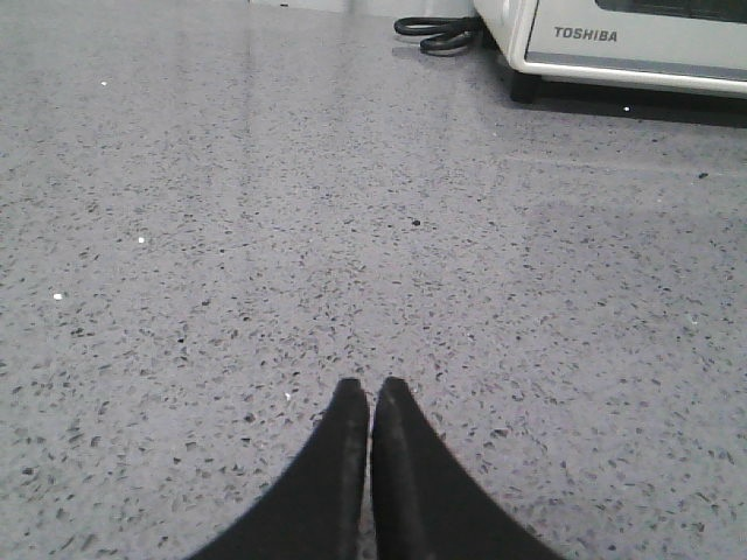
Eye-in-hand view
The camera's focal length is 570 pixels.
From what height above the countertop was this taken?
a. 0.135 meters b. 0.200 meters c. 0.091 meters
a
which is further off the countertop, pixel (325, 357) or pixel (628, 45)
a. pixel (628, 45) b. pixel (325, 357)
a
